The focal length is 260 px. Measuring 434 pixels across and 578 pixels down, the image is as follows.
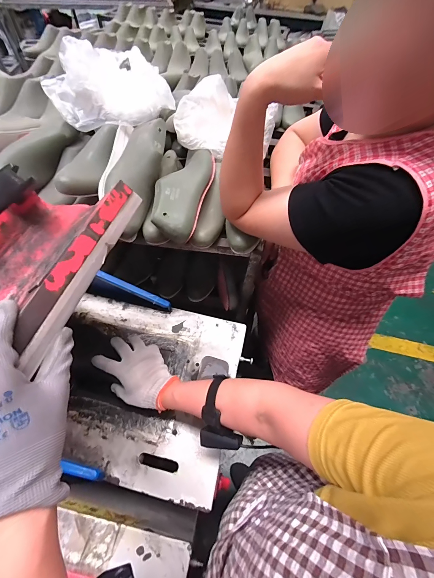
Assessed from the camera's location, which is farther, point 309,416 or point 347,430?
point 309,416

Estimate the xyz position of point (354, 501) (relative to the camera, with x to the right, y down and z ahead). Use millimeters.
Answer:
(116, 181, 222)

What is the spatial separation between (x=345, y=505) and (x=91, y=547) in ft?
1.549

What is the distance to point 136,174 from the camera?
54.2cm

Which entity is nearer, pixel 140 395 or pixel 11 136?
pixel 140 395

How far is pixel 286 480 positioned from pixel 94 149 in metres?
0.745

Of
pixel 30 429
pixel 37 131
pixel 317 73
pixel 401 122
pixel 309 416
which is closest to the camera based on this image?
pixel 30 429

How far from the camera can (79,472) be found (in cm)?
46.9

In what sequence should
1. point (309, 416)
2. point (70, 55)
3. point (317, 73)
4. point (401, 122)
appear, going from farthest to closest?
point (70, 55), point (401, 122), point (317, 73), point (309, 416)

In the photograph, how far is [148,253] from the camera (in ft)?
2.627

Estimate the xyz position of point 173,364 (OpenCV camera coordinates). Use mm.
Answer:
(-106, 182, 633)

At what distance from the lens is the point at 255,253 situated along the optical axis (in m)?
0.603

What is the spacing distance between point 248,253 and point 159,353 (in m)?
0.300

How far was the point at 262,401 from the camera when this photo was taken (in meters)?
0.368

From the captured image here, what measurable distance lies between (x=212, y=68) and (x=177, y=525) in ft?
5.133

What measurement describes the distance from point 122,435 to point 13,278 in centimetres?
41.8

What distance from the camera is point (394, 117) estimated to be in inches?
18.66

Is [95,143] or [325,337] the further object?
[325,337]

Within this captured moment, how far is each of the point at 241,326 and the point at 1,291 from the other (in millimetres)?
532

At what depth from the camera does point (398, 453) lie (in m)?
0.205

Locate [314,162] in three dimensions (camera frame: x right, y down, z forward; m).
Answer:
(0.191, -0.249, 0.515)

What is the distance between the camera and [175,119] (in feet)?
1.965

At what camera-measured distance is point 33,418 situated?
0.638ft
